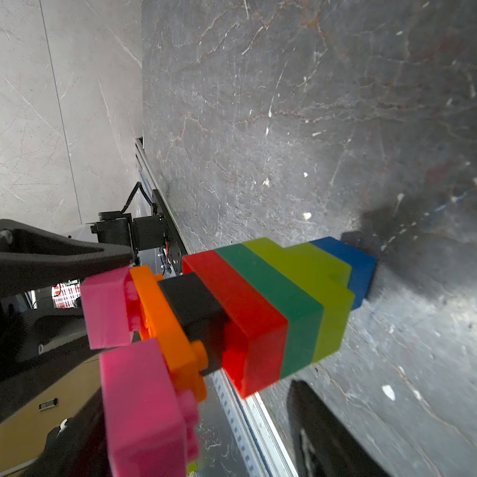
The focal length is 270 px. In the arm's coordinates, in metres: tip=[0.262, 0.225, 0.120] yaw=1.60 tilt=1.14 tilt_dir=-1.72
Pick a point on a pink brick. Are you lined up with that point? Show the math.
Pink brick: pixel (150, 416)
Where the gripper would land if it went straight down: (410, 312)
Gap right in the picture ≈ 0.007 m (as if seen from straight overhead; perspective puts the point's pixel left of the landing spot)
Gap up in the picture ≈ 0.008 m (as if seen from straight overhead; perspective puts the point's pixel below the landing spot)
Picture right, in the arm's axes = (cos(yaw), sin(yaw)) = (cos(1.60), sin(1.60)) = (-0.029, 1.000)
Picture up, in the arm's axes = (-sin(yaw), cos(yaw)) = (-1.000, -0.029)
Move = gap right * picture right + gap up * picture up = 0.007 * (-0.029, 1.000) + 0.008 * (-1.000, -0.029) = (-0.008, 0.007) m
Goal = tip + move = (0.262, 0.225) + (-0.008, 0.007) = (0.254, 0.232) m
Length of the move = sqrt((-0.008)^2 + 0.007^2) = 0.011 m
Lined up (within 0.02 m)? 0.011 < 0.02, so yes
